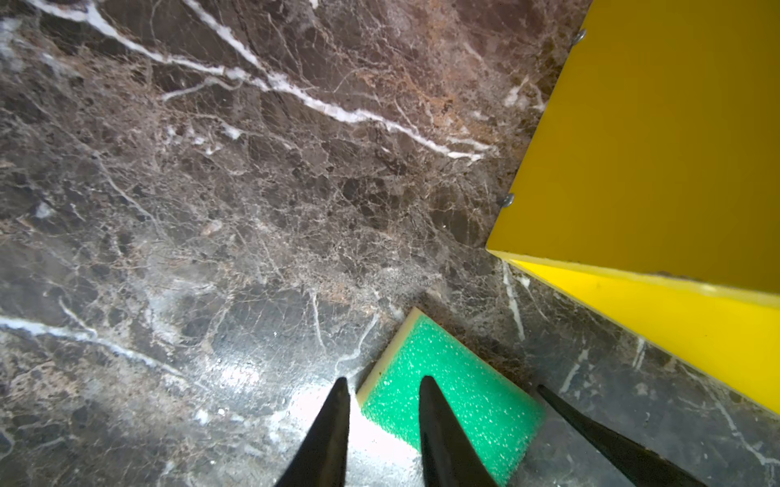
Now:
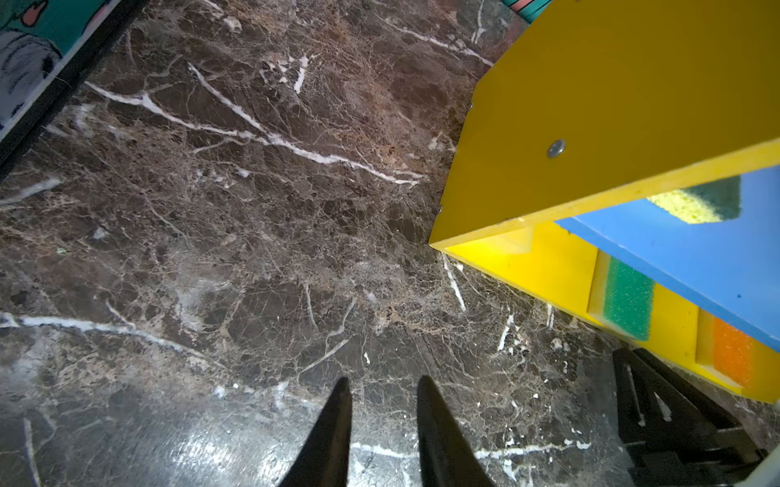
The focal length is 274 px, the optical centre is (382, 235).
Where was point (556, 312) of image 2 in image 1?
[649, 349]
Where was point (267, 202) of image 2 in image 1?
[264, 177]
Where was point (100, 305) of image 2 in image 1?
[52, 305]
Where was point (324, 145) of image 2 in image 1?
[349, 94]
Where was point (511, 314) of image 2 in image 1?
[585, 349]
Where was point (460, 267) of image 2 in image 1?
[525, 282]
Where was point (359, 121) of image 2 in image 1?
[403, 56]
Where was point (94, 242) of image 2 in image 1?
[37, 222]
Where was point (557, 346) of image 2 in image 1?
[641, 393]
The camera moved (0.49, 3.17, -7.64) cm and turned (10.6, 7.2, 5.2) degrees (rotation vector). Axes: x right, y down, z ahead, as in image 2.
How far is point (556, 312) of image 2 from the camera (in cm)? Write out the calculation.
Same point in image 1: (649, 349)
Lens distortion: small
Corrected for the turn = (649, 349) rotated by (-10.6, -7.2, -5.2) degrees = (618, 373)
Shift in x = 618 - 556 = 62 px
Pixels from centre = 618 - 382 = 236 px
Depth = (focal length * move right - pixels from centre * move ahead) / shift = (274 * 0.49 - 236 * (-7.64)) / 62 = (134.26 - (-1803.04)) / 62 = 1937.3 / 62 = 31.2 cm
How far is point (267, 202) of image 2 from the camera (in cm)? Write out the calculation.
Same point in image 1: (264, 177)
Lens distortion: small
Corrected for the turn = (264, 177) rotated by (-10.6, -7.2, -5.2) degrees = (221, 239)
Shift in x = 221 - 267 = -46 px
Pixels from centre = 221 - 382 = -161 px
Depth = (focal length * move right - pixels from centre * move ahead) / shift = (274 * 0.49 - (-161) * (-7.64)) / (-46) = (134.26 - 1230.04) / (-46) = -1095.78 / (-46) = 23.8 cm
